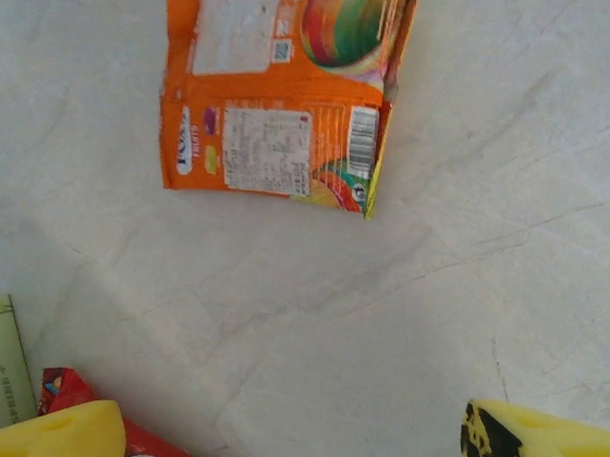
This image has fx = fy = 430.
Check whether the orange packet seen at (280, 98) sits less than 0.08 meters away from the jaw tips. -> No
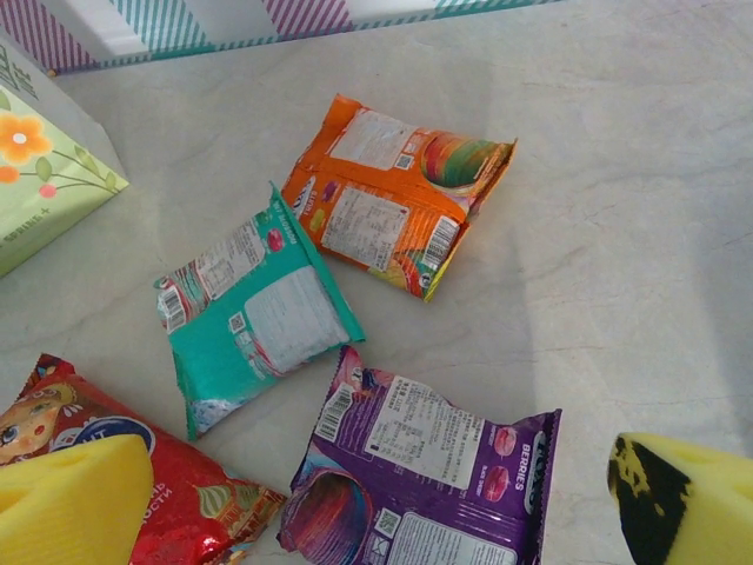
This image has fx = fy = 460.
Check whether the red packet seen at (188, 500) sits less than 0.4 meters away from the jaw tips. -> Yes
